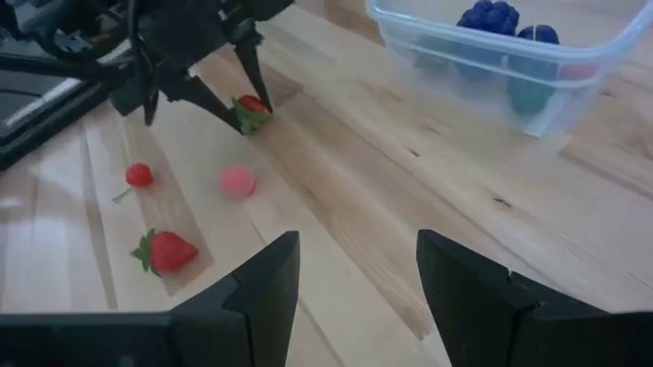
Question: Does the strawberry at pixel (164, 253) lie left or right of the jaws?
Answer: left

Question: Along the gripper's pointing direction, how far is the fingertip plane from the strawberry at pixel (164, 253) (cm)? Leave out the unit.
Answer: 13.4

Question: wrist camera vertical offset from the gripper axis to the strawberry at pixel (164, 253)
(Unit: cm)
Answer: down by 8.9

